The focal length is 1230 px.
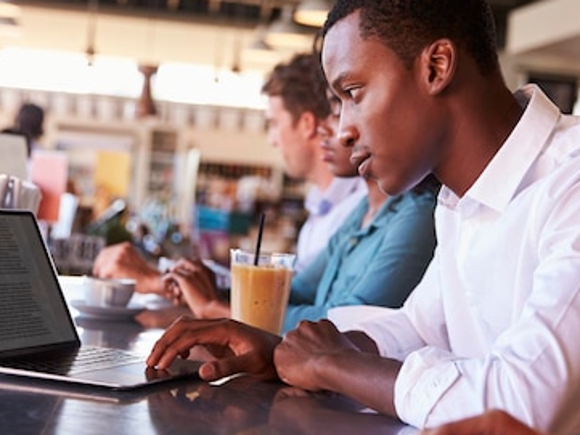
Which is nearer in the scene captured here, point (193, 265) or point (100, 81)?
point (193, 265)

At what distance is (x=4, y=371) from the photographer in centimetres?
177

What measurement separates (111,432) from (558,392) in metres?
0.54

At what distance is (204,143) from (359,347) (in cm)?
1437

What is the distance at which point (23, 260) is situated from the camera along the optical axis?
2.06 metres

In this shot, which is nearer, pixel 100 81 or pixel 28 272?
pixel 28 272

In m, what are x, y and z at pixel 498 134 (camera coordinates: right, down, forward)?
(0.34, -0.14, 1.99)

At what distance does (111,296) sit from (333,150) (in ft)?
2.80

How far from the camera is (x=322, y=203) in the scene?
424cm

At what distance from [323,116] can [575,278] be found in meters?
2.68

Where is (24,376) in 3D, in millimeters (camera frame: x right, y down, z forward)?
(-383, 230, 1777)

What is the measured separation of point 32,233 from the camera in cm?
212

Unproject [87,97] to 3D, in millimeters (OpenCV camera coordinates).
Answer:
(-2612, -1555, 15841)

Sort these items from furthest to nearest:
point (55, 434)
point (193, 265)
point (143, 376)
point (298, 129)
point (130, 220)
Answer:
point (130, 220) → point (298, 129) → point (193, 265) → point (143, 376) → point (55, 434)

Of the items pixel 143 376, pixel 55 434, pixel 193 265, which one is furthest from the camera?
pixel 193 265

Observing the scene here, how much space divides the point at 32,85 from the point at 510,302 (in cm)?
1480

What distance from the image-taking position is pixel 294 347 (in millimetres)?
1857

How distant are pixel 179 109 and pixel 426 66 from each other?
14361mm

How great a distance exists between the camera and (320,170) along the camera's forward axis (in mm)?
4330

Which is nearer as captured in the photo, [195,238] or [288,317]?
[288,317]

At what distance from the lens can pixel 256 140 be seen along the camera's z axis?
16.5m

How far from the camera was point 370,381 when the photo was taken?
1.71 metres

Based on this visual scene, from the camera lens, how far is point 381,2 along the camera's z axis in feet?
6.43
